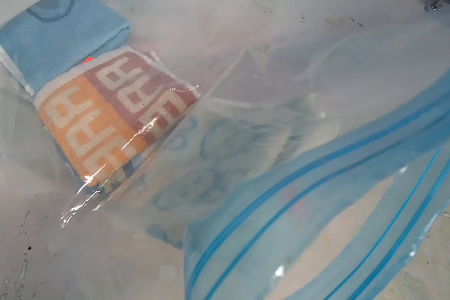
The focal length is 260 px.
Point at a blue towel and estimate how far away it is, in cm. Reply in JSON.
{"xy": [69, 28], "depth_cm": 31.2}
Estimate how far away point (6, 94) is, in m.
0.300
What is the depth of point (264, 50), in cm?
33.8
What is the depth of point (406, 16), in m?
0.371
